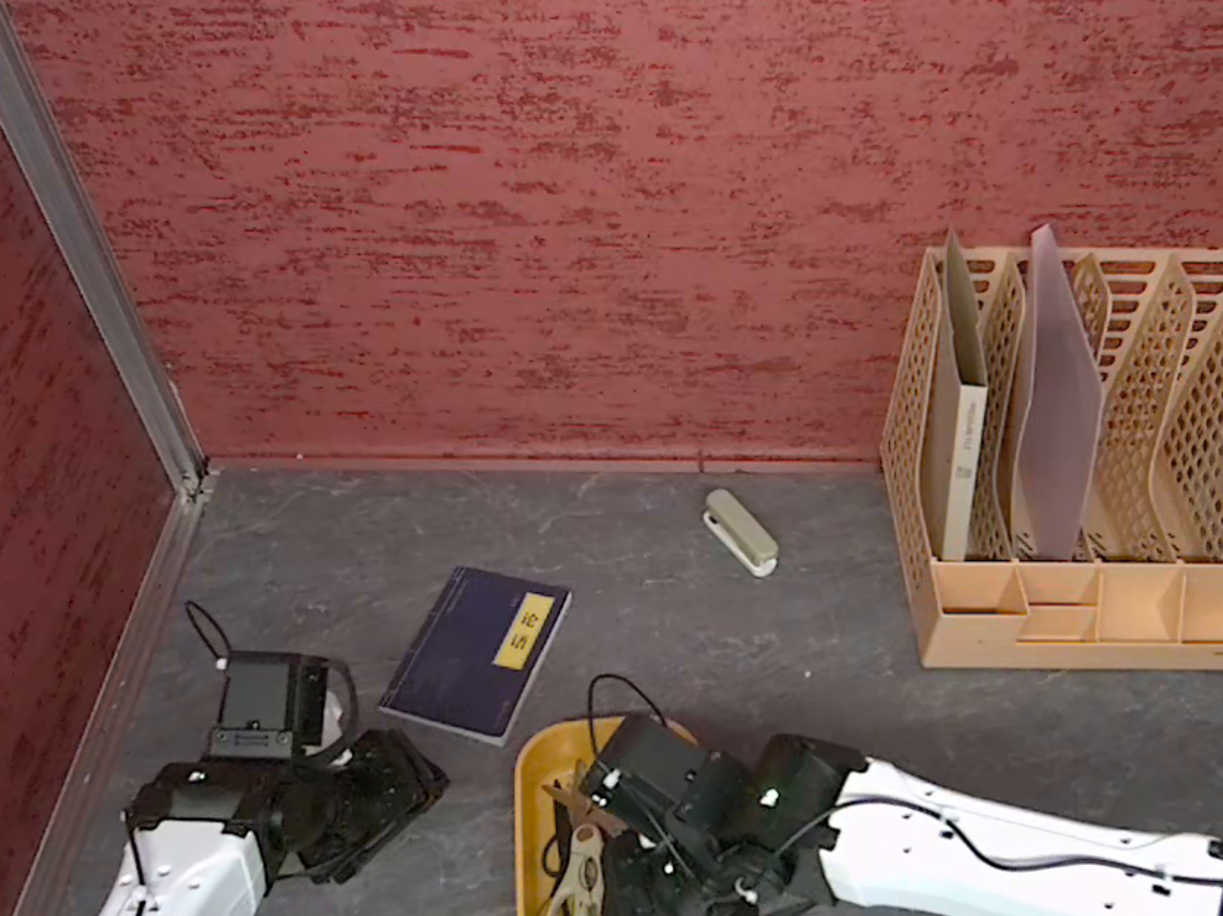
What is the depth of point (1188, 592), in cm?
102.7
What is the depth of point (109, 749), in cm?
102.9
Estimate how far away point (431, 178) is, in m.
0.988
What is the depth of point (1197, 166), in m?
0.981
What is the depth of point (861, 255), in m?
1.056
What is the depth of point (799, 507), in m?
1.205
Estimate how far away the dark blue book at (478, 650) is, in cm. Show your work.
Physical span ≈ 13.2 cm
Opposite edges: (421, 626), (536, 675)
Span in pixels = √((536 - 421)² + (675 - 626)²) = 125 px
Focal length ≈ 1060 px
Depth = focal length · physical span / span in pixels = 1060 · 13.2 / 125 = 111.9 cm
